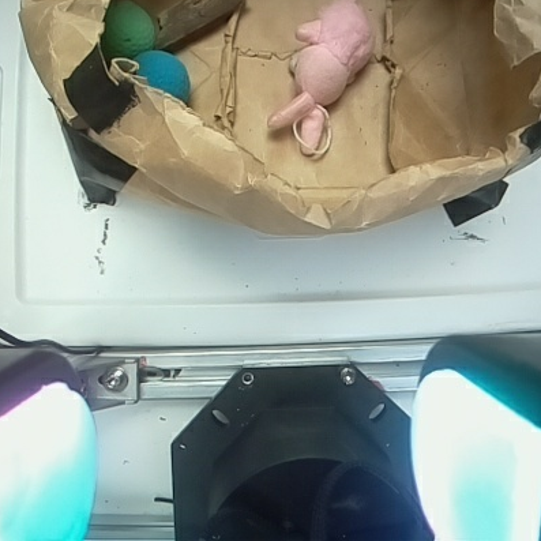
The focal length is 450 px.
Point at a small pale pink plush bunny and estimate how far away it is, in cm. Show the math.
Pixel: (327, 64)
Opposite edges: (294, 56), (351, 82)
Apparent span = √((351 − 294)² + (82 − 56)²) = 63 px
Actual span ≈ 3.8 cm
Depth = focal length × actual span / apparent span = 450 × 3.8 / 63 = 27.1 cm
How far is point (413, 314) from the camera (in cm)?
28.0
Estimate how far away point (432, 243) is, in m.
0.285
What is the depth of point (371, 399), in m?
0.262
